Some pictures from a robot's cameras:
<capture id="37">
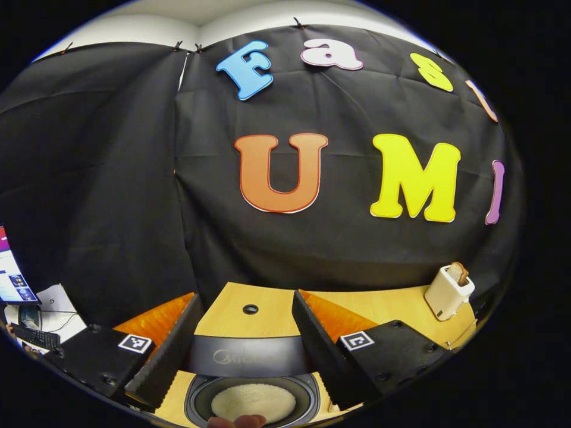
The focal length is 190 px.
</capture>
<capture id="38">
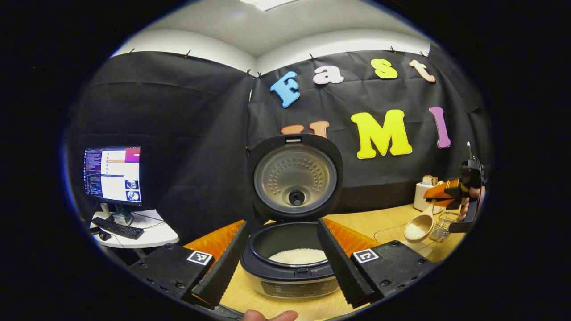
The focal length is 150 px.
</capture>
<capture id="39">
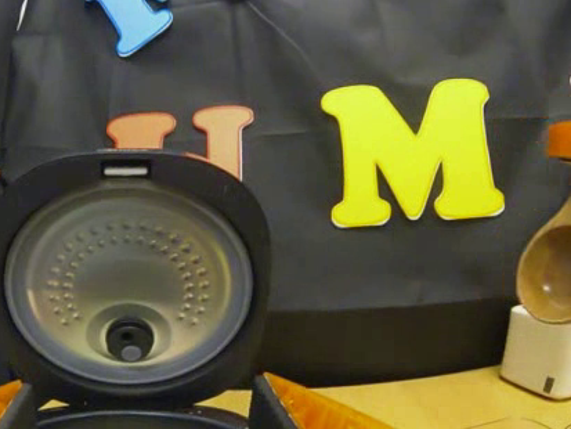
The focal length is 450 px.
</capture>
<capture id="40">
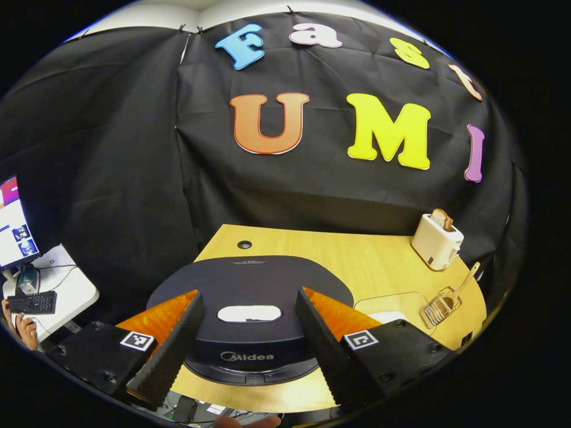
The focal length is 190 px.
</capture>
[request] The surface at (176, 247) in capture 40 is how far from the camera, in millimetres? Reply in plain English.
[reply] The distance from the camera to the surface at (176, 247) in capture 40 is 869 mm.
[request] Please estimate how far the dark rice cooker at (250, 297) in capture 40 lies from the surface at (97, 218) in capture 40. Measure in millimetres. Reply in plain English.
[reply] In the real scene, the dark rice cooker at (250, 297) in capture 40 and the surface at (97, 218) in capture 40 are separated by 818 mm, point to point.
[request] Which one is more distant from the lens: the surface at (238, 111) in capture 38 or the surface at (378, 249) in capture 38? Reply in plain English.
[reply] Between the surface at (378, 249) in capture 38 and the surface at (238, 111) in capture 38, the one that lies farther from the camera is the surface at (238, 111) in capture 38.
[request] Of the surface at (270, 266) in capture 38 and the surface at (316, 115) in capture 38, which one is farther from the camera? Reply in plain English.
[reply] Measured from the camera, the farther of the surface at (316, 115) in capture 38 and the surface at (270, 266) in capture 38 is the surface at (316, 115) in capture 38.
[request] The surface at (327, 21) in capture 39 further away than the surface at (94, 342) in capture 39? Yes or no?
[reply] Yes.
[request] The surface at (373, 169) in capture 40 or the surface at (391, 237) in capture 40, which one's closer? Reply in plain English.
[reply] Comparing the surface at (391, 237) in capture 40 with the surface at (373, 169) in capture 40, the nearer to the camera is the surface at (373, 169) in capture 40.
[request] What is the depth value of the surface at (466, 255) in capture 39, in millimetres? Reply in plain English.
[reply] In camera coordinates, the surface at (466, 255) in capture 39 has a depth of 768 mm.
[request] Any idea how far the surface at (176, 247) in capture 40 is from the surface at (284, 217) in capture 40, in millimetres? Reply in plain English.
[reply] The actual distance between the surface at (176, 247) in capture 40 and the surface at (284, 217) in capture 40 is close to 609 mm.
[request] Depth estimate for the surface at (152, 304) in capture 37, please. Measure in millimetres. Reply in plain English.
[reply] Along the camera's viewing axis, the surface at (152, 304) in capture 37 is 644 mm out.
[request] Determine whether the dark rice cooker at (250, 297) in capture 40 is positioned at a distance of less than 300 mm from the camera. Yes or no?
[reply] Yes.
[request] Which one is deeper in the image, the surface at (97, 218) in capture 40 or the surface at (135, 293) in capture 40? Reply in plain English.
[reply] Depth comparison of the surface at (135, 293) in capture 40 and the surface at (97, 218) in capture 40: the farther is the surface at (135, 293) in capture 40.
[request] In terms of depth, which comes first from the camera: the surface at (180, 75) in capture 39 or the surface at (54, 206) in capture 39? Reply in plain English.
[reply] In the comparison between the surface at (180, 75) in capture 39 and the surface at (54, 206) in capture 39, the closer to the camera is the surface at (54, 206) in capture 39.
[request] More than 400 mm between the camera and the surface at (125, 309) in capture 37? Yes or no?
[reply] Yes.
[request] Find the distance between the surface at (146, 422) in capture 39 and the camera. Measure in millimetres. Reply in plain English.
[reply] Seen from the camera, the surface at (146, 422) in capture 39 lies at a depth of 314 mm.
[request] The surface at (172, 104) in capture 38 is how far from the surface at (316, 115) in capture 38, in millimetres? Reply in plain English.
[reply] A straight line from the surface at (316, 115) in capture 38 to the surface at (172, 104) in capture 38 would be 927 mm long.
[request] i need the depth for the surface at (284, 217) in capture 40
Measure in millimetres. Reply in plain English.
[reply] The surface at (284, 217) in capture 40 has a depth from the camera of 774 mm.
